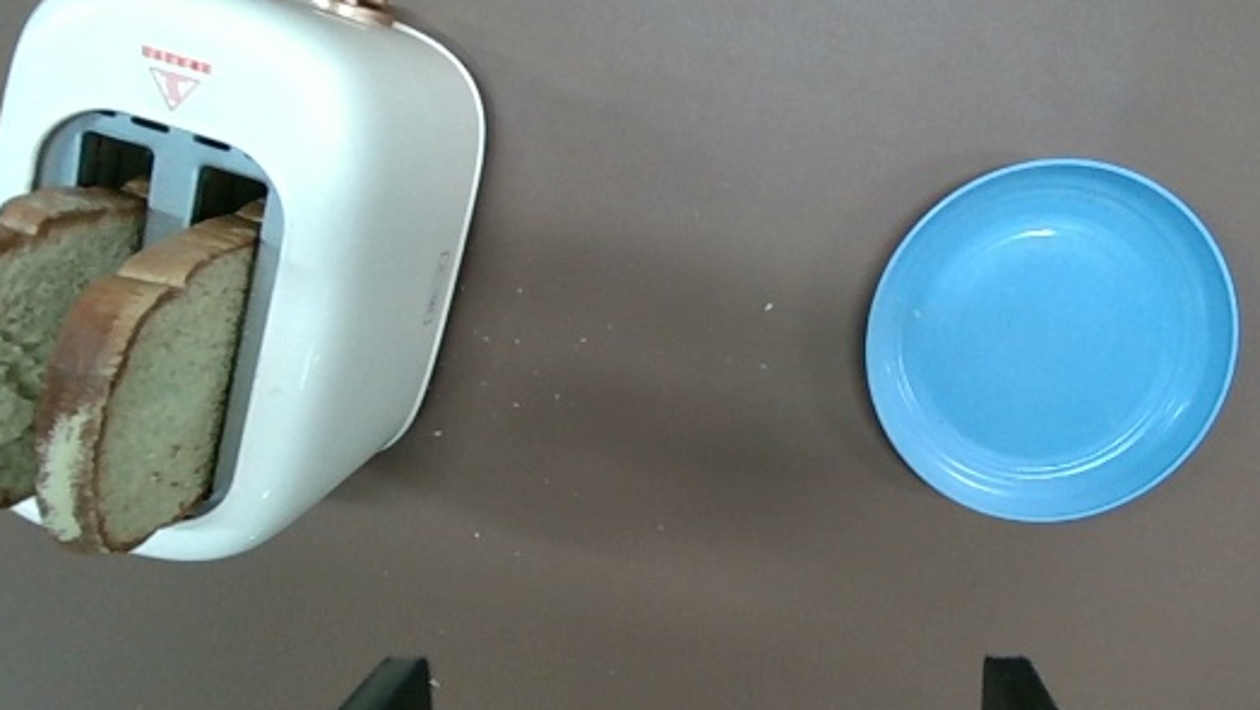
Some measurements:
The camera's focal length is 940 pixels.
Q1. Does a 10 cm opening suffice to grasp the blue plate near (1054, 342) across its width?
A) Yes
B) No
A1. B

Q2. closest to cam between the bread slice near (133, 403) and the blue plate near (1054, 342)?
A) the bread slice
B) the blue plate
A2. A

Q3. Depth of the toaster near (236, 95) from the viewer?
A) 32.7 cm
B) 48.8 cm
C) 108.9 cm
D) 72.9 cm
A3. A

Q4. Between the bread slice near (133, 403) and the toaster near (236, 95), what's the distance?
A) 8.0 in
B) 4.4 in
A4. B

